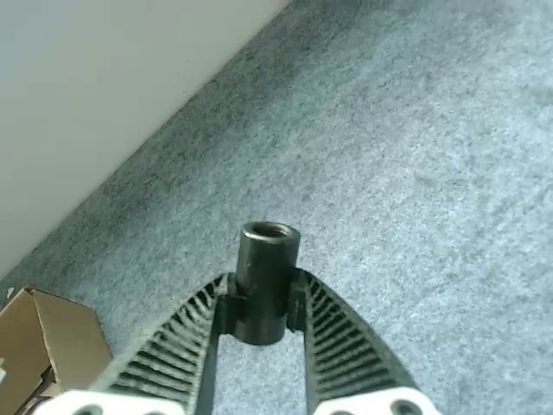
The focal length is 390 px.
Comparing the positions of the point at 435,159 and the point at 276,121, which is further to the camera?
the point at 276,121

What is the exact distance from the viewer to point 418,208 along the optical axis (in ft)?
0.702

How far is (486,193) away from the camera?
0.655ft

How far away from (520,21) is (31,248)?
468mm

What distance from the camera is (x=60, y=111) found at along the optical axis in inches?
13.80

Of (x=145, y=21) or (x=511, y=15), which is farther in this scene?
(x=145, y=21)

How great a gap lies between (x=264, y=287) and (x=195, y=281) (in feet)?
0.549

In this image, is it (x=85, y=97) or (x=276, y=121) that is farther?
(x=85, y=97)

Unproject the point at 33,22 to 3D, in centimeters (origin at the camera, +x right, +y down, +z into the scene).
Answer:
(-19.9, -14.6, 30.5)

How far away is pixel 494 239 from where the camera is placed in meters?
0.187

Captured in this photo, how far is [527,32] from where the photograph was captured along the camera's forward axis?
23.4cm

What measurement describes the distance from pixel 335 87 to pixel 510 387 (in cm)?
22.0

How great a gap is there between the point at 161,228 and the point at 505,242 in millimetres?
244

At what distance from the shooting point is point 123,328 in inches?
11.07

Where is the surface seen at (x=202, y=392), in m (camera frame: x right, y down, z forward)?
(-0.018, 0.039, 0.082)

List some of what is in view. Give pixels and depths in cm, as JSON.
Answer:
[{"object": "black sleeve", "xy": [263, 267], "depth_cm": 11.1}]

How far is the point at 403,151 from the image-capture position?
9.34 inches

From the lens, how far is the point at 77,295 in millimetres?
327
